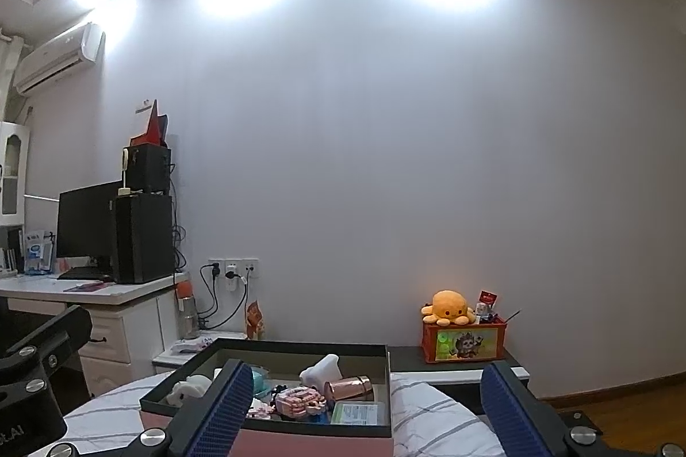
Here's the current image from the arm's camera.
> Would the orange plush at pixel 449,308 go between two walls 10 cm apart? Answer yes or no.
No.
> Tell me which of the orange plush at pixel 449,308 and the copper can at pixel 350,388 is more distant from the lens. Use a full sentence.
Between the orange plush at pixel 449,308 and the copper can at pixel 350,388, the object deeper in the scene is the orange plush.
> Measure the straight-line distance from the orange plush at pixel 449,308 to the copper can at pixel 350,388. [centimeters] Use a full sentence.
The distance from the orange plush at pixel 449,308 to the copper can at pixel 350,388 is 99.7 cm.
